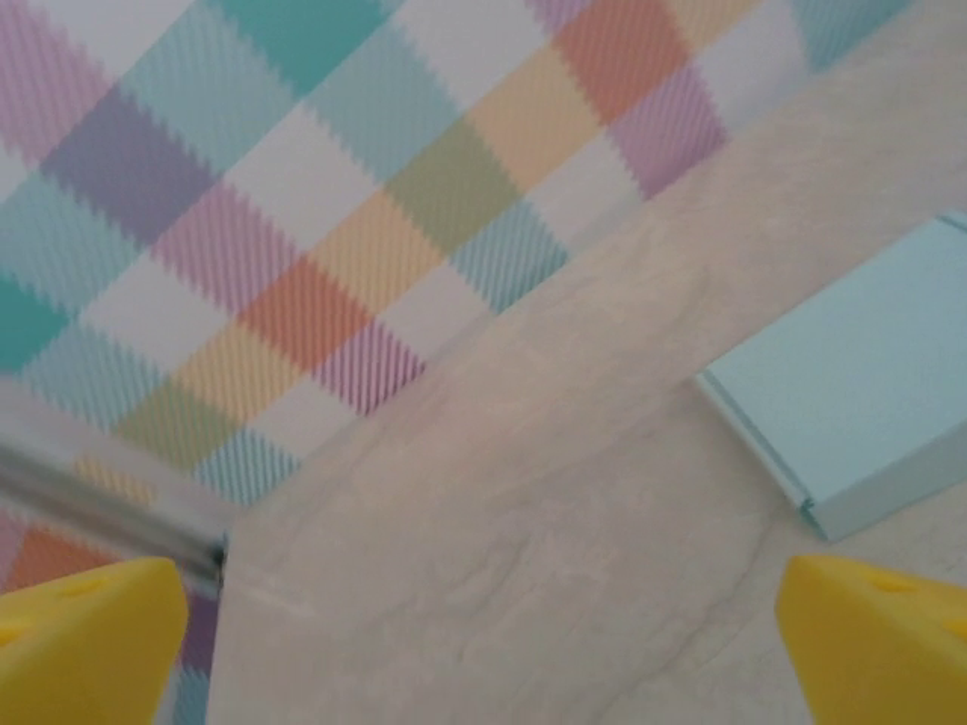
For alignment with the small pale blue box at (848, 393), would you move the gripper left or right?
right
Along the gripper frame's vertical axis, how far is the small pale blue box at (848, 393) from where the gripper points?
0.064 metres down
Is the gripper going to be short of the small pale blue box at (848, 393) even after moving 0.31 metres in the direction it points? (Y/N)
N
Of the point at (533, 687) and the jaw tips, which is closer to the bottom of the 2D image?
the point at (533, 687)
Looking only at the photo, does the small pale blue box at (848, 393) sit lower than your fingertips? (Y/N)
N
